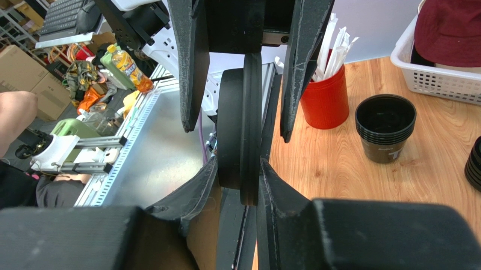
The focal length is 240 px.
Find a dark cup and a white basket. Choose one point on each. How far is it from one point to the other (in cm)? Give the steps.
Dark cup: pixel (386, 111), depth: about 44.3 cm
White basket: pixel (453, 84), depth: about 45.4 cm
Difference in the image plane: about 14.3 cm
Depth difference = 45.4 - 44.3 = 1.1 cm
Total distance = sqrt(difference in the image plane^2 + depth difference^2) = sqrt(14.3^2 + 1.1^2) = 14.3 cm
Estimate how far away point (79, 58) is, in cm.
337.2
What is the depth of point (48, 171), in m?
0.917
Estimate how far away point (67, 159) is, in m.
0.925
